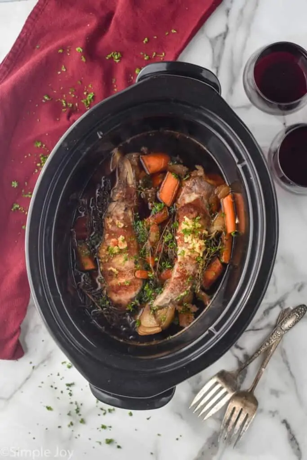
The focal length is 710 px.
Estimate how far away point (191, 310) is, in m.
0.83
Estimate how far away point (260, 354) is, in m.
0.89
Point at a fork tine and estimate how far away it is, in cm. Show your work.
Position in the image: (226, 422)
Edges: (219, 441), (231, 404)
Span in pixels = sqrt((231 - 219)**2 + (441 - 404)**2) = 39 px
Actual span ~ 4.9 cm
Distance from the camera = focal length * actual span / span in pixels = 710 * 4.9 / 39 = 89.2 cm
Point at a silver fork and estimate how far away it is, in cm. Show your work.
Position in the image: (244, 404)
Edges: (226, 444), (285, 311)
Span in pixels = sqrt((285 - 226)**2 + (444 - 311)**2) = 145 px
Actual span ~ 18.4 cm
Distance from the camera = focal length * actual span / span in pixels = 710 * 18.4 / 145 = 90.1 cm
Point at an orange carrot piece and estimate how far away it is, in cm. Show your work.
Position in the image: (229, 213)
Edges: (227, 195), (231, 232)
Span in pixels = sqrt((231 - 227)**2 + (232 - 195)**2) = 37 px
Actual span ~ 4.4 cm
Distance from the camera = focal length * actual span / span in pixels = 710 * 4.4 / 37 = 84.4 cm
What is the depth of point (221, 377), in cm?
88.9
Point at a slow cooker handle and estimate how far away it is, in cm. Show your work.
Position in the image: (133, 401)
Edges: (95, 397), (169, 401)
Span in pixels = sqrt((169 - 95)**2 + (401 - 397)**2) = 74 px
Actual span ~ 8.1 cm
Distance from the camera = focal length * actual span / span in pixels = 710 * 8.1 / 74 = 77.7 cm
